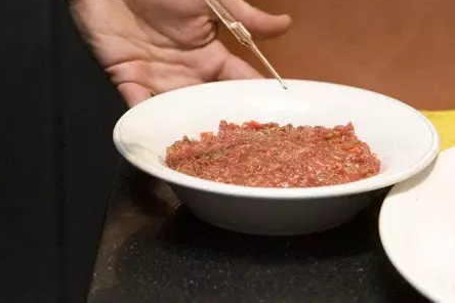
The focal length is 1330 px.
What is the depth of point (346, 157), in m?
0.806
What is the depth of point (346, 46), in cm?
114.2
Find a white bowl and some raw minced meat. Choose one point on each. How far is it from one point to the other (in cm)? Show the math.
White bowl: pixel (282, 107), depth ≈ 89.2 cm
Raw minced meat: pixel (275, 156), depth ≈ 80.3 cm
Gap in the image plane ≈ 2.8 cm
Depth gap = 89.2 − 80.3 = 8.9 cm
Distance = √(gap in the image plane² + depth gap²) = √(2.8² + 8.9²) = 9.3 cm
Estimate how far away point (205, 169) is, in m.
0.797
